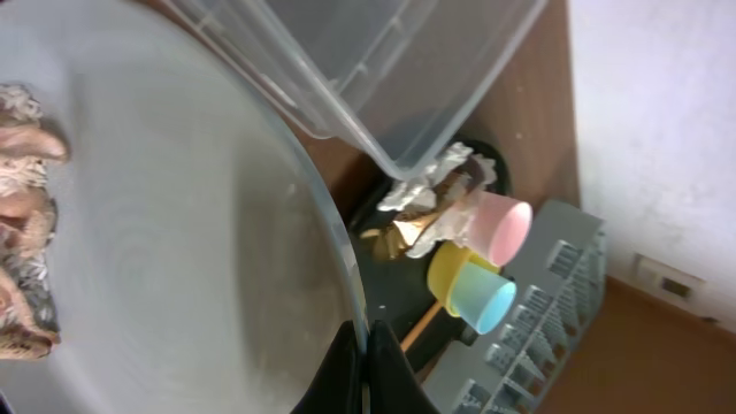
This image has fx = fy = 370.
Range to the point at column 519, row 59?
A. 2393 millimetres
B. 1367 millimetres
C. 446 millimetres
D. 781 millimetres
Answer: C
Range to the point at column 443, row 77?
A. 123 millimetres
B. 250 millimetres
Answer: B
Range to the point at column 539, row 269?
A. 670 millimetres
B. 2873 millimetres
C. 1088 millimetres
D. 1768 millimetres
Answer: A
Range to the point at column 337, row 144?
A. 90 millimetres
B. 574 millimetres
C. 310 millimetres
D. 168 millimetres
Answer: C
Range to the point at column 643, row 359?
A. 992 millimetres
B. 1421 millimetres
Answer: A
